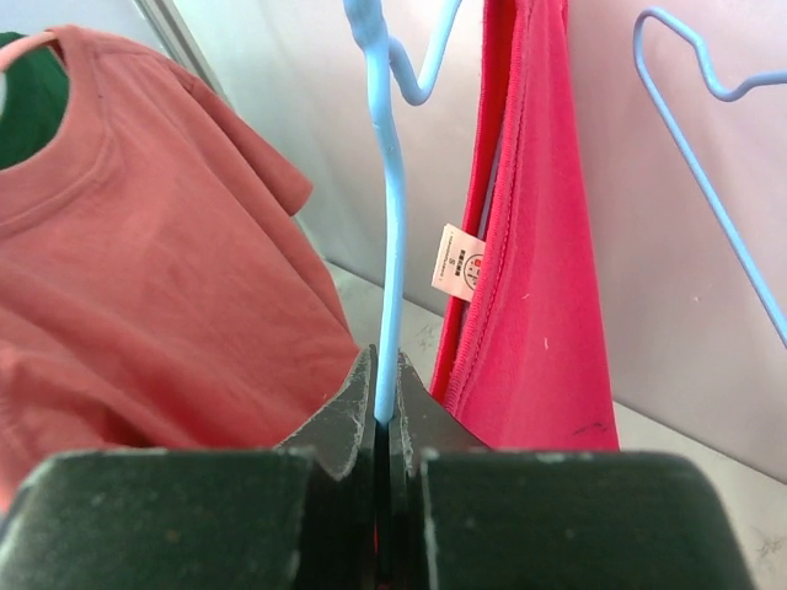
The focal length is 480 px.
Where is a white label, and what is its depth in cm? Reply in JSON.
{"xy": [460, 255], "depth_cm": 18.2}
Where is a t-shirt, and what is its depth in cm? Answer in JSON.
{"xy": [170, 307], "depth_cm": 30.1}
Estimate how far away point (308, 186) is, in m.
0.565
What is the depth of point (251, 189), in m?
0.437
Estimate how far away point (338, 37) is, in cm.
42.2
